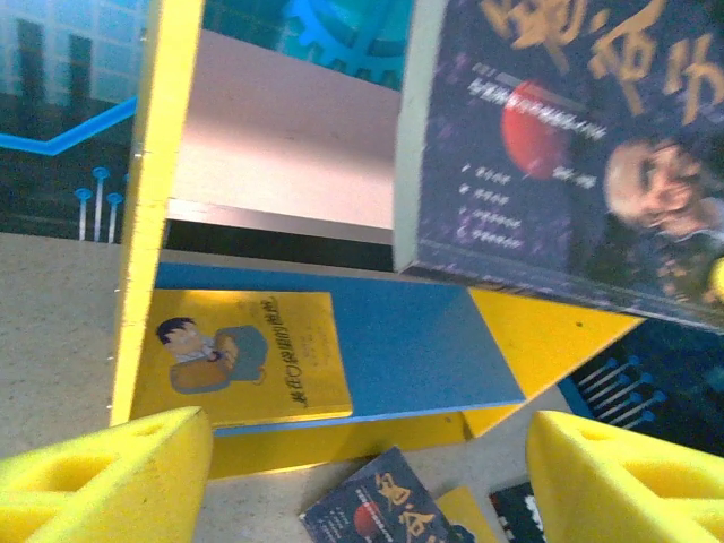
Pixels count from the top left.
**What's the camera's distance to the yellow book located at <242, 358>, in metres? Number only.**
0.439

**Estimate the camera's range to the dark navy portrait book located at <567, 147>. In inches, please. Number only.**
7.1

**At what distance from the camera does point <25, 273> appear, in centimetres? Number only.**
56.4

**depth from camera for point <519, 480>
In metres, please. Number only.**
0.679

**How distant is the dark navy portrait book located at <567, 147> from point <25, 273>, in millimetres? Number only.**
649

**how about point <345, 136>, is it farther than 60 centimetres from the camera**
Nope

